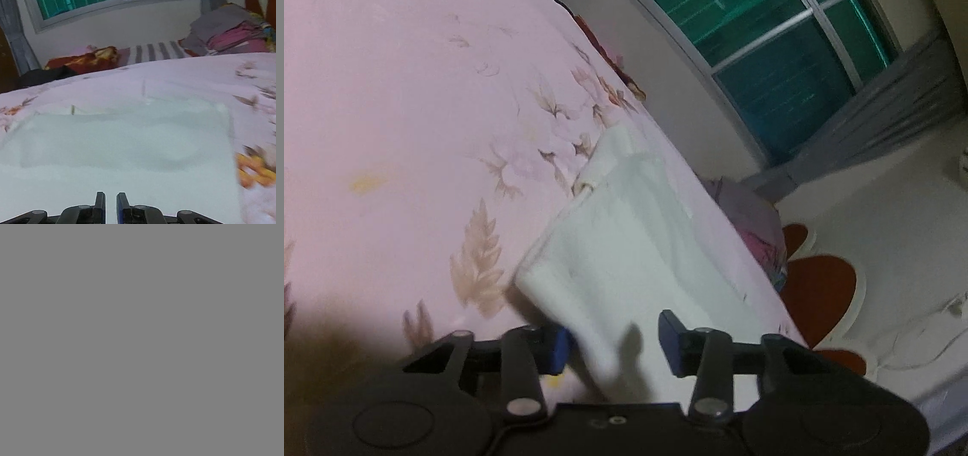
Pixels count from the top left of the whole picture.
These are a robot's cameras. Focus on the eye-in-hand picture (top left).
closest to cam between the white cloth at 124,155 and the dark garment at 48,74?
The white cloth.
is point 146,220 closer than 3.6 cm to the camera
No.
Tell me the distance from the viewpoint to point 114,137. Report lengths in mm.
About 301 mm.
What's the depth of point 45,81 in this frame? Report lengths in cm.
About 115.0 cm.
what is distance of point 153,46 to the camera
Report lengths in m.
About 1.744 m.
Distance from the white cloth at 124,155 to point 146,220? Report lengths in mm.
About 187 mm.
